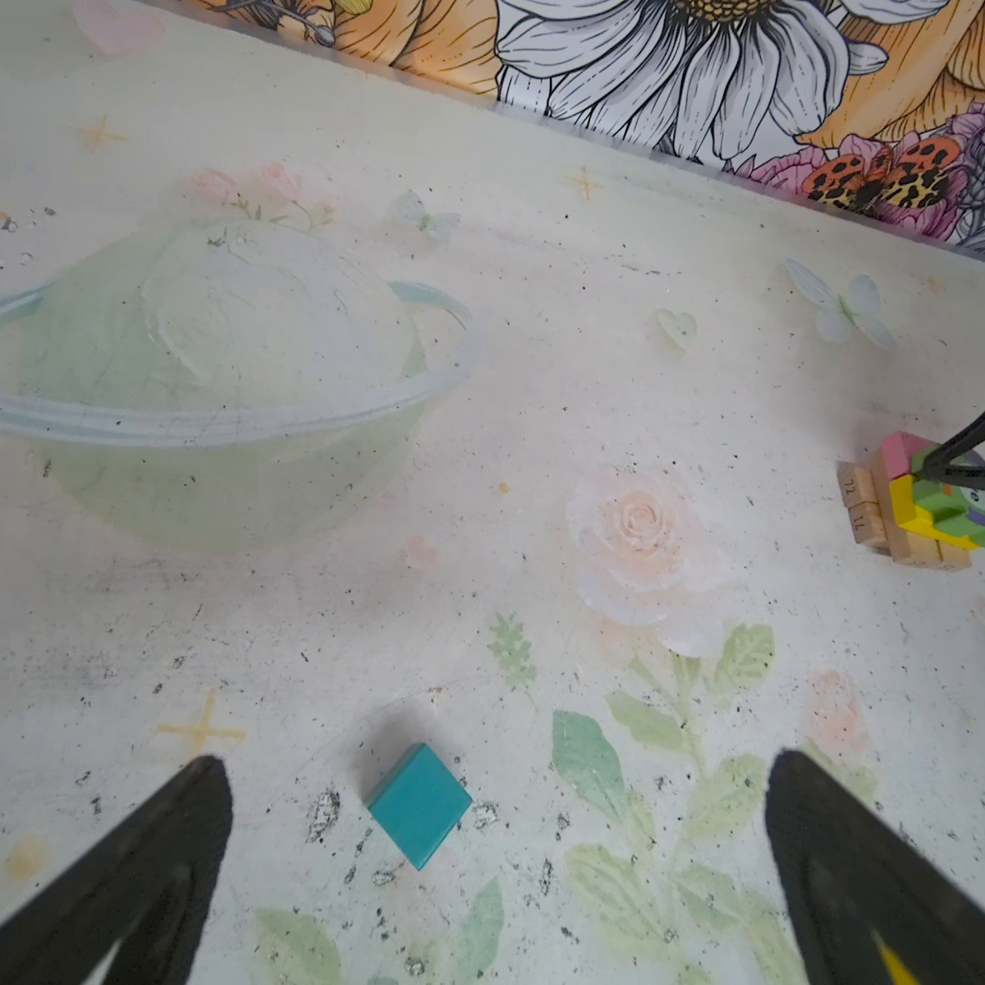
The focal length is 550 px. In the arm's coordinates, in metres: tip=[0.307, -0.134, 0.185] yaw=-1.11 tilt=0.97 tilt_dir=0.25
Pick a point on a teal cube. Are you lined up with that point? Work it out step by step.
Teal cube: pixel (420, 802)
Spot straight below the gripper: (389, 786)
Offset right in the picture ≈ 0.013 m
Offset up in the picture ≈ -0.005 m
Picture right, in the arm's axes = (cos(yaw), sin(yaw)) = (cos(-1.11), sin(-1.11)) = (0.445, -0.896)
Picture up, in the arm's axes = (-sin(yaw), cos(yaw)) = (0.896, 0.445)
Move = offset right × picture right + offset up × picture up = 0.013 × (0.445, -0.896) + (-0.005) × (0.896, 0.445) = (0.001, -0.014) m
Goal = tip + move = (0.307, -0.134) + (0.001, -0.014) = (0.308, -0.148) m
Length of the move = √(0.001² + (-0.014)²) = 0.014 m
Lined up (within 0.02 m)? 0.014 < 0.02, so yes
